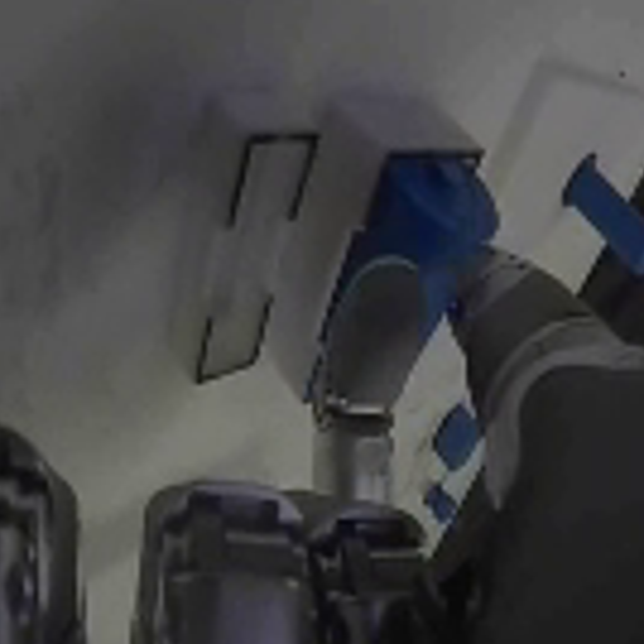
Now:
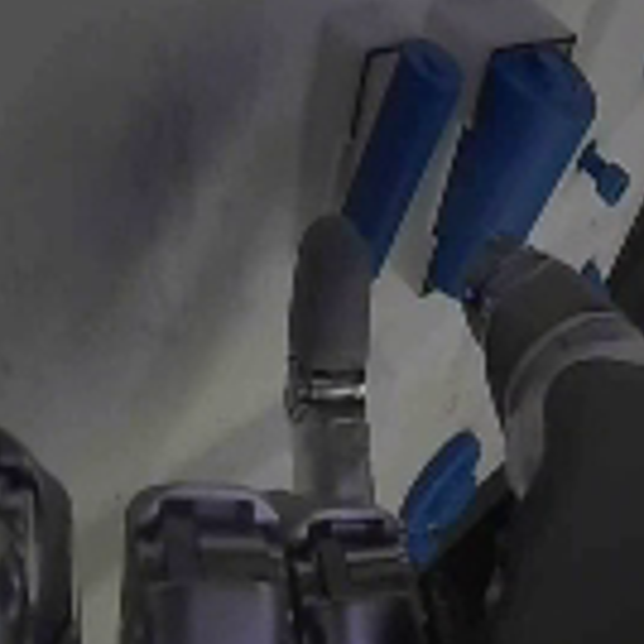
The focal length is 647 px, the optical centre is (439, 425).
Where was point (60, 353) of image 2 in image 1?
out of view
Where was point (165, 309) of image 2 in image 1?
[27, 378]
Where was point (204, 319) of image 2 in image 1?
[69, 395]
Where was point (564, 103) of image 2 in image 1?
[465, 218]
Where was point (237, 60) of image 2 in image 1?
[120, 124]
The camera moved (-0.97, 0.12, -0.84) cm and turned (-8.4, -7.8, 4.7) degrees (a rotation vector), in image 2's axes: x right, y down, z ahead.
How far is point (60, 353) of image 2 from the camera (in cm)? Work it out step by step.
Match in image 1: out of view, so can't triangulate
Depth by eye ≈ 12.2 cm
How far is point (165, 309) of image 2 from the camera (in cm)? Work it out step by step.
Match in image 1: (27, 378)
Lens distortion: too large to triangulate
Depth by eye ≈ 14.0 cm
